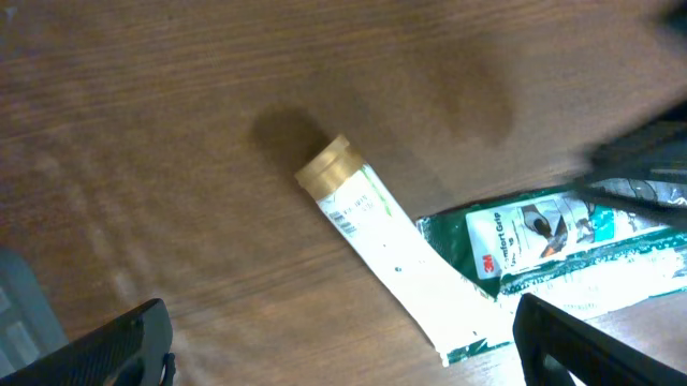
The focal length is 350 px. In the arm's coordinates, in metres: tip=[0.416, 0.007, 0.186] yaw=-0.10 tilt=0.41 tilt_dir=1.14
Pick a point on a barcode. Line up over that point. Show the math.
Barcode: pixel (345, 225)
Going straight down, the gripper lands at: (310, 217)
Gap right in the picture ≈ 0.022 m
Gap up in the picture ≈ -0.001 m
Picture right, in the arm's axes = (cos(yaw), sin(yaw)) = (cos(-0.10), sin(-0.10)) = (0.995, -0.100)
Picture up, in the arm's axes = (-sin(yaw), cos(yaw)) = (0.100, 0.995)
Move = gap right × picture right + gap up × picture up = 0.022 × (0.995, -0.100) + (-0.001) × (0.100, 0.995) = (0.022, -0.003) m
Goal = tip + move = (0.416, 0.007) + (0.022, -0.003) = (0.438, 0.004) m
Length of the move = √(0.022² + (-0.003)²) = 0.022 m
Lined up already (within 0.02 m)? 0.022 ≥ 0.02, so no
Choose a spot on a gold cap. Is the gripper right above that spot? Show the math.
Gold cap: pixel (337, 162)
Going straight down, the gripper lands at: (310, 217)
Gap right in the picture ≈ 0.016 m
Gap up in the picture ≈ 0.045 m
Picture right, in the arm's axes = (cos(yaw), sin(yaw)) = (cos(-0.10), sin(-0.10)) = (0.995, -0.100)
Picture up, in the arm's axes = (-sin(yaw), cos(yaw)) = (0.100, 0.995)
Move = gap right × picture right + gap up × picture up = 0.016 × (0.995, -0.100) + 0.045 × (0.100, 0.995) = (0.020, 0.043) m
Goal = tip + move = (0.416, 0.007) + (0.020, 0.043) = (0.436, 0.050) m
Length of the move = √(0.020² + 0.043²) = 0.047 m
Lined up (within 0.02 m)? 0.047 ≥ 0.02, so no
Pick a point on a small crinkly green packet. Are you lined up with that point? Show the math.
Small crinkly green packet: pixel (552, 246)
Going straight down, the gripper lands at: (310, 217)
Gap right in the picture ≈ 0.218 m
Gap up in the picture ≈ -0.027 m
Picture right, in the arm's axes = (cos(yaw), sin(yaw)) = (cos(-0.10), sin(-0.10)) = (0.995, -0.100)
Picture up, in the arm's axes = (-sin(yaw), cos(yaw)) = (0.100, 0.995)
Move = gap right × picture right + gap up × picture up = 0.218 × (0.995, -0.100) + (-0.027) × (0.100, 0.995) = (0.214, -0.049) m
Goal = tip + move = (0.416, 0.007) + (0.214, -0.049) = (0.630, -0.042) m
Length of the move = √(0.214² + (-0.049)²) = 0.220 m
Lined up (within 0.02 m)? 0.220 ≥ 0.02, so no
